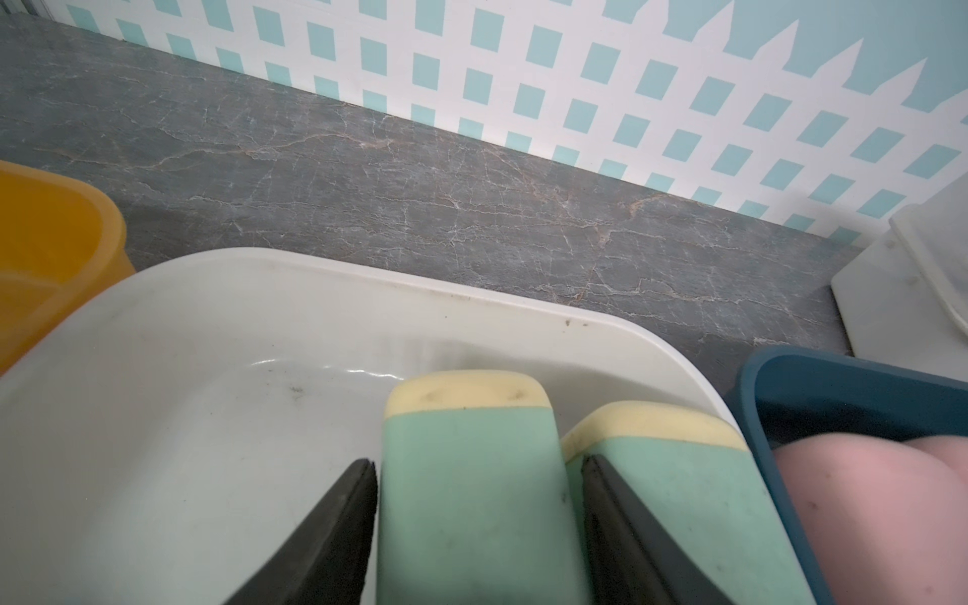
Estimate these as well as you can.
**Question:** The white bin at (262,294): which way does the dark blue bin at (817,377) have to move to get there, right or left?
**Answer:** left

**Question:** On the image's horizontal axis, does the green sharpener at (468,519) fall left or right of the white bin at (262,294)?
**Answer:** right

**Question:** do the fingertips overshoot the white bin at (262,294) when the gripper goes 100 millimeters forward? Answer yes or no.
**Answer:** yes

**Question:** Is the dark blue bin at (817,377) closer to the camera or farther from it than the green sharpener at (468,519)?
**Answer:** farther

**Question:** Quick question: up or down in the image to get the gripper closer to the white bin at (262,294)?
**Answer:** up

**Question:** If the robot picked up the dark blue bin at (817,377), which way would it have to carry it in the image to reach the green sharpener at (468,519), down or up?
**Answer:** down

